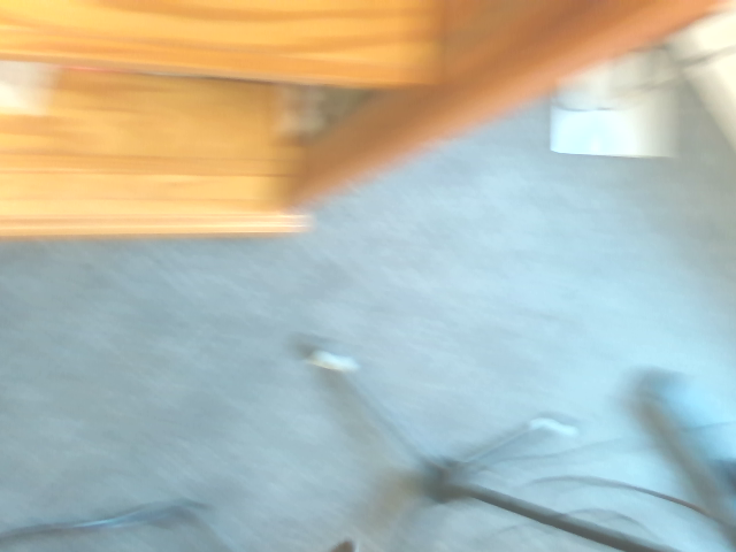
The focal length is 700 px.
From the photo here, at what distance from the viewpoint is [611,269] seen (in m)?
0.800

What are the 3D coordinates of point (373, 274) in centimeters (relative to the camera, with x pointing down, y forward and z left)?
(0.5, 64.2, -0.3)

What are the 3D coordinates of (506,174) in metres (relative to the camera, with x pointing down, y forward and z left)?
(-0.099, 0.729, -0.142)

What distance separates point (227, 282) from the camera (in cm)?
57.2

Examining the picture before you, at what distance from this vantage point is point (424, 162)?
677 mm

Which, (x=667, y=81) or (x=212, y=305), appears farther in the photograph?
(x=667, y=81)

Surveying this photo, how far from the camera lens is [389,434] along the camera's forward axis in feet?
2.104

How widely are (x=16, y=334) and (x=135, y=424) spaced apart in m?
0.107

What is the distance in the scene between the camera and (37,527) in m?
0.495

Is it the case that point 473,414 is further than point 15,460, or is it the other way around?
point 473,414

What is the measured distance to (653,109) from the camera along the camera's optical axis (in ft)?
2.792

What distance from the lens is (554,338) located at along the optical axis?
75.1 centimetres

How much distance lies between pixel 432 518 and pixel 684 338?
0.410 meters

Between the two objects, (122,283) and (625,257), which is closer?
(122,283)

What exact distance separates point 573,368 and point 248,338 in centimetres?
37.3

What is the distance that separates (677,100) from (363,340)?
533mm

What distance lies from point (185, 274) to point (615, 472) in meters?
0.524

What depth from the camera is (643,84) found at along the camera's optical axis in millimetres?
843

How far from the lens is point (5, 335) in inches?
19.36

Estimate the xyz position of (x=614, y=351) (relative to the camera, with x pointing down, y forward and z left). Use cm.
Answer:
(9.3, 79.6, -27.7)

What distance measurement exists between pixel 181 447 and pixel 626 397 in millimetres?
505
